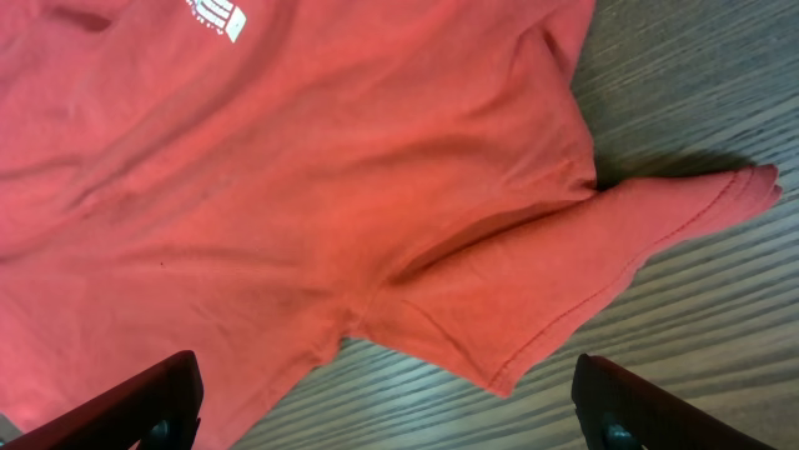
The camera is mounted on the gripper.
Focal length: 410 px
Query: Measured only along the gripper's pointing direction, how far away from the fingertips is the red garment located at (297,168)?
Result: The red garment located at (297,168) is 16.1 centimeters ahead.
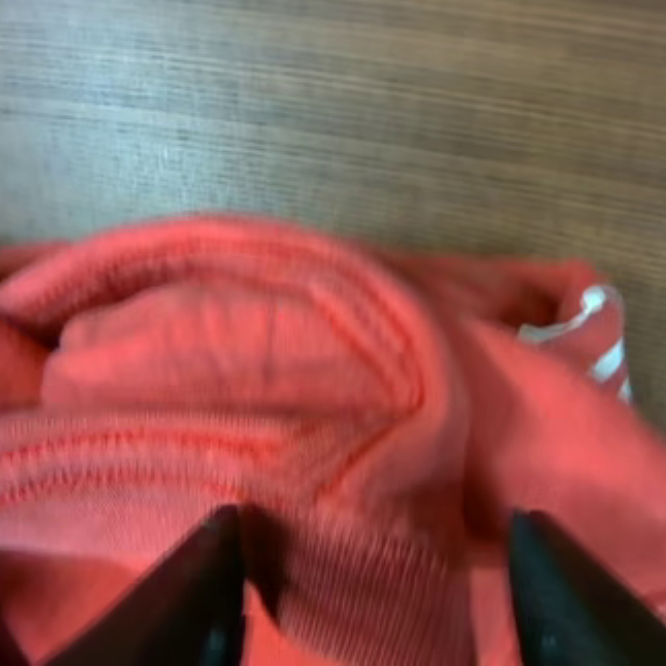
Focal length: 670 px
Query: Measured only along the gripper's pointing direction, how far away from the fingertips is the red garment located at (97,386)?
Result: The red garment located at (97,386) is 3.0 centimeters ahead.
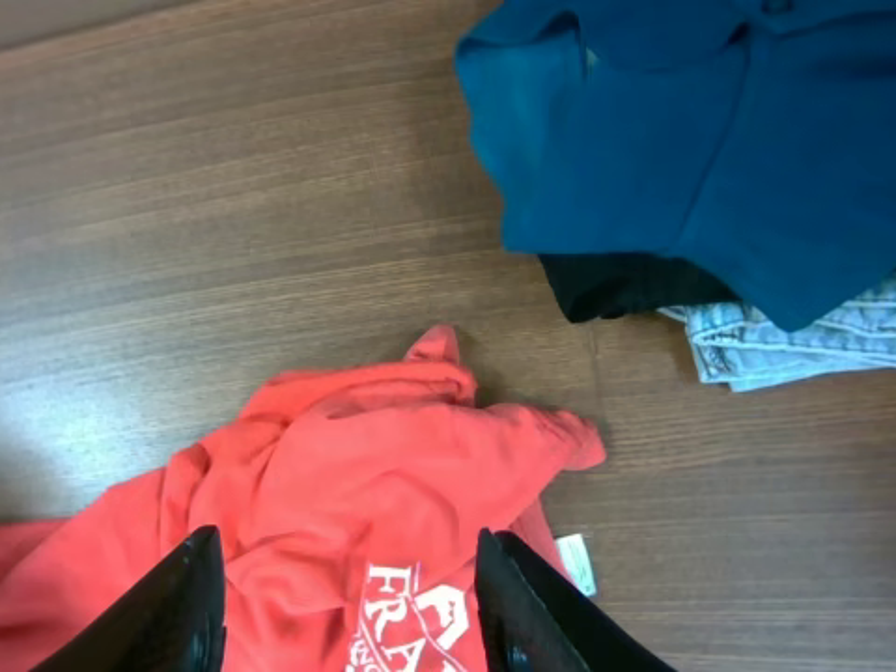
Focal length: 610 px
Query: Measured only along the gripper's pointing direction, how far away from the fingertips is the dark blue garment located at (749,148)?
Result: The dark blue garment located at (749,148) is 21.4 centimeters ahead.
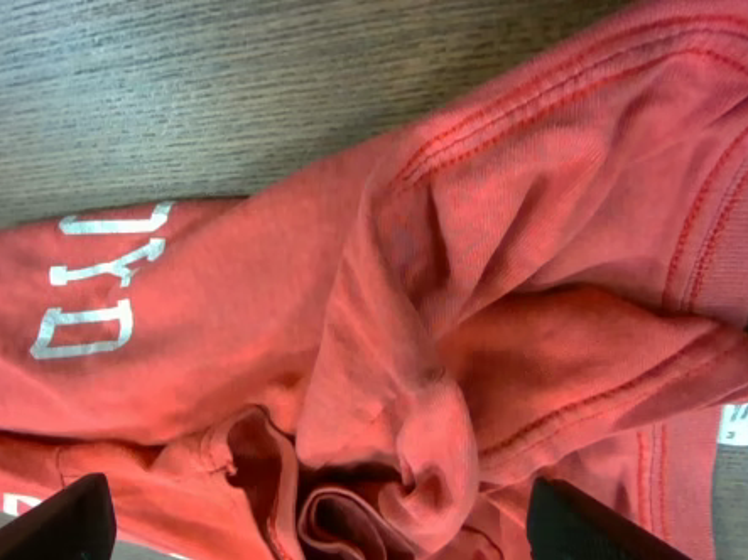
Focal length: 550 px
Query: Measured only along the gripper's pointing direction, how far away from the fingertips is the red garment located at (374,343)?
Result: The red garment located at (374,343) is 5.7 centimeters ahead.
